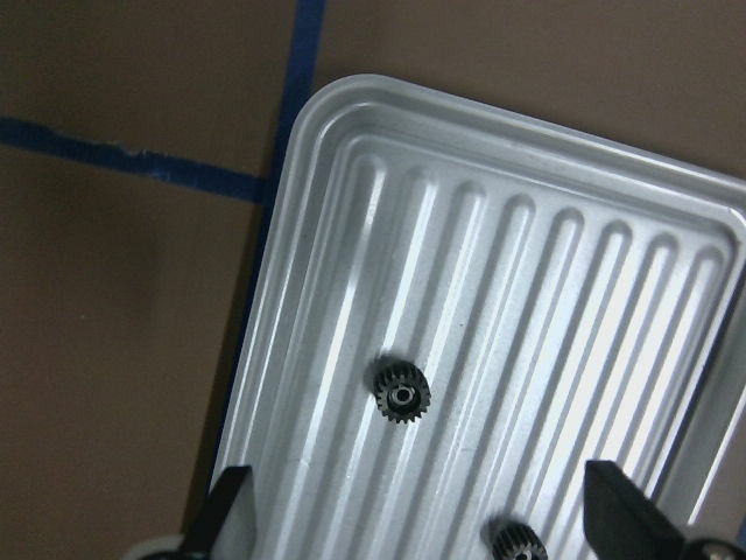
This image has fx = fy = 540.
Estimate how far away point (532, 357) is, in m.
0.210
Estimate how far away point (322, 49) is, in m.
0.184
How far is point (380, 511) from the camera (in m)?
0.222
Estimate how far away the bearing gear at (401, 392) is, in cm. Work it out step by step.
True span ≈ 2.3 cm
Endpoints: (393, 365), (411, 420)
Span in the image = √((411 − 393)² + (420 − 365)²) = 58 px
Distance = focal length × true span ÷ span in the image = 540 × 2.3 ÷ 58 = 21.4 cm
